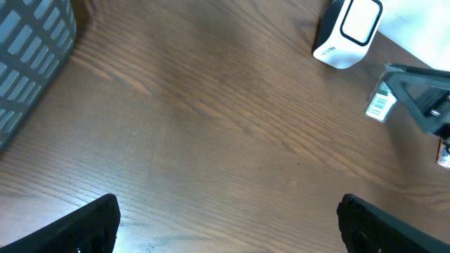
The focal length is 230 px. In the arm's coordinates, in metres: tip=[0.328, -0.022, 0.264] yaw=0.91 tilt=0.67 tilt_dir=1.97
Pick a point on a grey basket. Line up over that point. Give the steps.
Grey basket: pixel (38, 24)
Where the gripper would land: (161, 167)
Error right in the image ≈ -0.124 m
Error up in the image ≈ 0.134 m
Image right, in the arm's axes = (cos(yaw), sin(yaw)) = (cos(0.91), sin(0.91)) = (0.614, 0.790)
Image up, in the arm's axes = (-sin(yaw), cos(yaw)) = (-0.790, 0.614)
Move = error right × image right + error up × image up = -0.124 × (0.614, 0.790) + 0.134 × (-0.790, 0.614) = (-0.182, -0.016) m
Goal = tip + move = (0.328, -0.022) + (-0.182, -0.016) = (0.146, -0.038) m
Distance to move = √((-0.182)² + (-0.016)²) = 0.183 m
Lined up before the move (within 0.02 m)? 0.183 ≥ 0.02, so no
